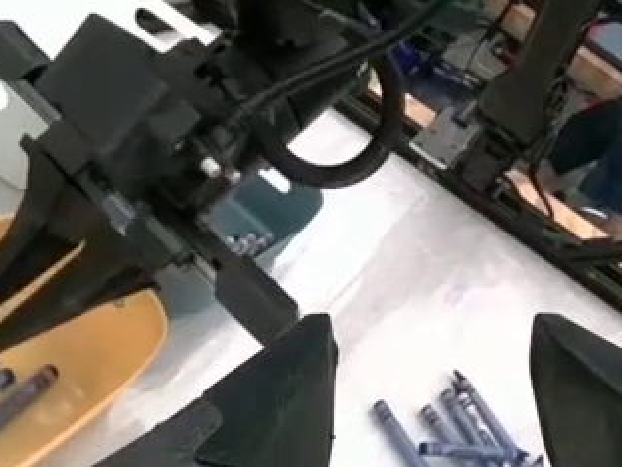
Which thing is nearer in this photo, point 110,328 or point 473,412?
point 110,328

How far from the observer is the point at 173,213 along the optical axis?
0.861ft

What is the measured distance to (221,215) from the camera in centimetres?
50.9

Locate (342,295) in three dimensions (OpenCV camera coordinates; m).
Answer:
(0.026, 0.049, 0.511)

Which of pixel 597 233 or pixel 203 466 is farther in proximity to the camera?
pixel 597 233

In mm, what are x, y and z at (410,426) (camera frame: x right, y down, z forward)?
(69, 133, 440)

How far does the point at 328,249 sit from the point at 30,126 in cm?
24.7

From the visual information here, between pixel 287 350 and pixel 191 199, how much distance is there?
7.08 inches

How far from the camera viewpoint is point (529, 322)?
1.984ft

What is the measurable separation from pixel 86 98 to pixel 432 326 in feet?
1.208

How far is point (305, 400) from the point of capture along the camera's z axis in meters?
0.081

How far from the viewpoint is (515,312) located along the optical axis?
23.99 inches

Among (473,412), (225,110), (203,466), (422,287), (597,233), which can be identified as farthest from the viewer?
(597,233)

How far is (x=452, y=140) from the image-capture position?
743 mm

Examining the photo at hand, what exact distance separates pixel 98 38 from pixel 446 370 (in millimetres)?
366

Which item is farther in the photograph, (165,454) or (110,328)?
(110,328)

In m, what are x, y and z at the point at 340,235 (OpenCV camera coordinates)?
(0.028, 0.002, 0.574)

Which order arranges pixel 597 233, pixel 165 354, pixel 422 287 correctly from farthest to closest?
pixel 597 233 → pixel 422 287 → pixel 165 354

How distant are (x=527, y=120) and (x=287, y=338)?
2.028 ft

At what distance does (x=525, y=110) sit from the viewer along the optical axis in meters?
0.650

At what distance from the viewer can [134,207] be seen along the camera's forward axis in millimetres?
260

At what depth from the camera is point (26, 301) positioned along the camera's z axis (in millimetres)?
272

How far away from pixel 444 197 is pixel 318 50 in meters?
0.478
